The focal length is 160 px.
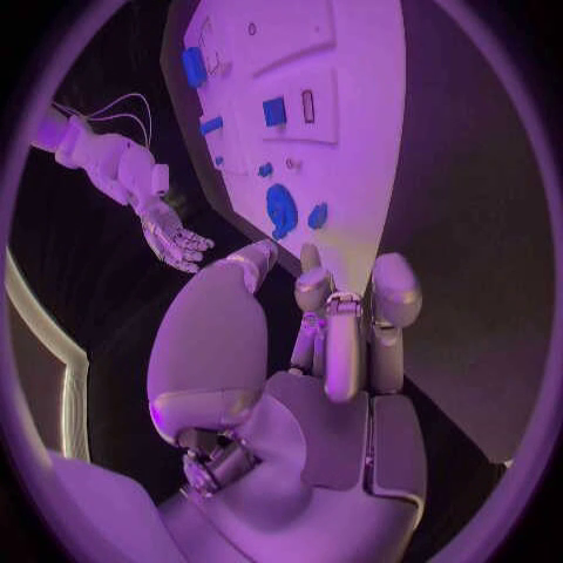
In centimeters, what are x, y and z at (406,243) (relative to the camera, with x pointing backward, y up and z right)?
(-11.8, 2.8, 11.2)

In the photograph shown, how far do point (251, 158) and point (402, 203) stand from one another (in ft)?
0.732

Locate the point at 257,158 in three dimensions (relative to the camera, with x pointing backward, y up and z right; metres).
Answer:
(-0.216, 0.152, -0.042)

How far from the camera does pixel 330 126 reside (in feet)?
0.349

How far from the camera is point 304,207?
0.203m

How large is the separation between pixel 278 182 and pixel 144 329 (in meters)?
1.107

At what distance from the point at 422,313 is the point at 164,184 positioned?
47.7cm

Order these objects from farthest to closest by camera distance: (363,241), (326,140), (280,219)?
(280,219) → (363,241) → (326,140)

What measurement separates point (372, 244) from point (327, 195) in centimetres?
6.5

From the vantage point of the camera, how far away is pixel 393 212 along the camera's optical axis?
11.5 centimetres

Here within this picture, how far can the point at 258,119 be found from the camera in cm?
16.0

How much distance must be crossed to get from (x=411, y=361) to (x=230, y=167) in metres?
0.416

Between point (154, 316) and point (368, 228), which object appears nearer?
point (368, 228)

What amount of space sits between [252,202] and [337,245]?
203mm

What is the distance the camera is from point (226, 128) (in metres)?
0.211

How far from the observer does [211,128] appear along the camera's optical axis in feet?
0.642

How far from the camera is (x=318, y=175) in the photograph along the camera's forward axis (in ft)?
0.511

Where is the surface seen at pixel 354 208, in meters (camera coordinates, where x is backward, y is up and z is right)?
(-0.144, 0.059, 0.071)

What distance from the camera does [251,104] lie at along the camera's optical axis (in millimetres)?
153

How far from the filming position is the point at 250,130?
185 mm

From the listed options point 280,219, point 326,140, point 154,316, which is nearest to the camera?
point 326,140

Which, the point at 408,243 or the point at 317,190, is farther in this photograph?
the point at 317,190

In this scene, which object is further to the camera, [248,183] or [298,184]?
[248,183]
